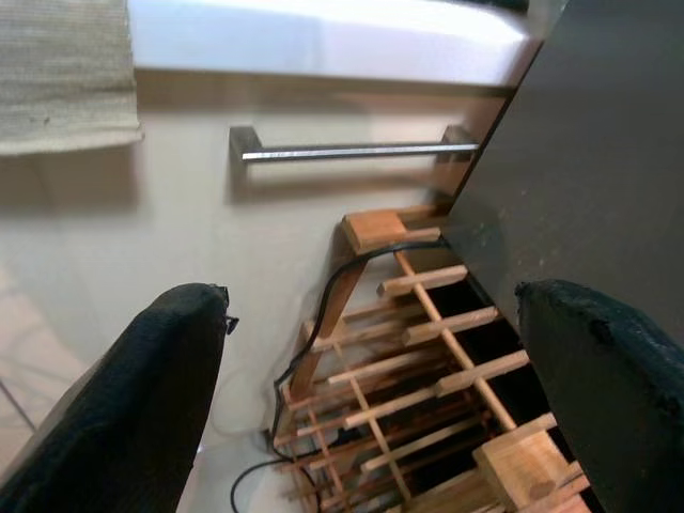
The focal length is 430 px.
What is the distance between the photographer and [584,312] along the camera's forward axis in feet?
0.253

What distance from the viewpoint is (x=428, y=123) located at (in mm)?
325

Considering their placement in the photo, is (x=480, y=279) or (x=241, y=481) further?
(x=241, y=481)

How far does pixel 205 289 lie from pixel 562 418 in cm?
7.9

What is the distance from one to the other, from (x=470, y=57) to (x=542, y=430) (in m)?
0.242

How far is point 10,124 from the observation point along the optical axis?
185mm

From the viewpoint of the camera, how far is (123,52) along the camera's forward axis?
0.183m

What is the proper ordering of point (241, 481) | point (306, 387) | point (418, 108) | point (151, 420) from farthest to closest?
point (241, 481)
point (306, 387)
point (418, 108)
point (151, 420)

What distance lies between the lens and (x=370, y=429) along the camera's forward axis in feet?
1.523

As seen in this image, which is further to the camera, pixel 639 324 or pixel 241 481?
pixel 241 481

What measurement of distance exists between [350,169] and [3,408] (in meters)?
0.392

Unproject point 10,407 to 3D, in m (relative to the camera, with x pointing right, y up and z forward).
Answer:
(-0.314, -0.147, 0.407)

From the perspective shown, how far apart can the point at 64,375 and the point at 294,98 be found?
0.342 m

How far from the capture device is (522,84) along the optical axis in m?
0.294

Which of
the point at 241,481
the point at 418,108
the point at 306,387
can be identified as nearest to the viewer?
the point at 418,108

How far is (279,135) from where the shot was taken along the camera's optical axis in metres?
0.279

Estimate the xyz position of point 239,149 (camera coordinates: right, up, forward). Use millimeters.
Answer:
(-63, 62, 263)

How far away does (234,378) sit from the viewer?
1.901 feet

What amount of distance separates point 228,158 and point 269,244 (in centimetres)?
10.4

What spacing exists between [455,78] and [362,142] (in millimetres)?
75

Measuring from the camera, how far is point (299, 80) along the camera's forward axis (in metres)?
0.253

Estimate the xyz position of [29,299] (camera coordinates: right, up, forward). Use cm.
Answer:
(-22.6, -3.5, 31.1)

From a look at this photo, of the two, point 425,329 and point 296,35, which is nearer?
point 296,35
